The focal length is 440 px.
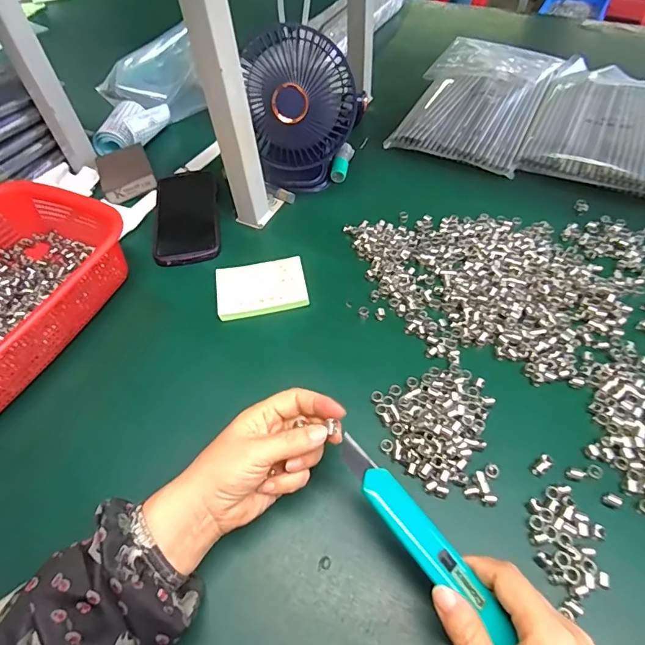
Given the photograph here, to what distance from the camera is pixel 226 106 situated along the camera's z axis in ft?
1.435

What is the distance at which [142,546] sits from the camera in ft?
0.918

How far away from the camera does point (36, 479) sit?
0.404 metres

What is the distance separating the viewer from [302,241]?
0.553 meters

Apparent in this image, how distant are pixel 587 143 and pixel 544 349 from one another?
380 mm

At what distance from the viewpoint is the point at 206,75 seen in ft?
1.357

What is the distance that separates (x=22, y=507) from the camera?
0.393 m

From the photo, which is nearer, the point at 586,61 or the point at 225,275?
the point at 225,275

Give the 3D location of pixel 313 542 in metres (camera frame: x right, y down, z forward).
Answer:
(-0.007, 0.167, 0.334)

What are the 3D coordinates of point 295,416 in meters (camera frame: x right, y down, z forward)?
(-0.021, 0.072, 0.339)

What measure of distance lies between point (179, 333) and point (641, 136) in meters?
0.679

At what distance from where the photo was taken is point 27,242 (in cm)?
55.2

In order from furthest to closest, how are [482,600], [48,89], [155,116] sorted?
[155,116]
[48,89]
[482,600]

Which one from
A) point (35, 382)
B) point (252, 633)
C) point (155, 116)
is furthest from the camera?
point (155, 116)

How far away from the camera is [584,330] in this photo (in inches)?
16.98

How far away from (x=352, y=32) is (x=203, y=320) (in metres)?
0.494

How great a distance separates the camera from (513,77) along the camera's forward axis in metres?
0.704

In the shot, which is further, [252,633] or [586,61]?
[586,61]

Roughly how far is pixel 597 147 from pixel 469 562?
59.6 centimetres

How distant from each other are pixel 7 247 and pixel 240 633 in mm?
508

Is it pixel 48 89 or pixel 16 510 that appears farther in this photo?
pixel 48 89

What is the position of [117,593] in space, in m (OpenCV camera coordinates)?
(-0.120, 0.159, 0.258)

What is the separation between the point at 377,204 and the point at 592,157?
1.002ft
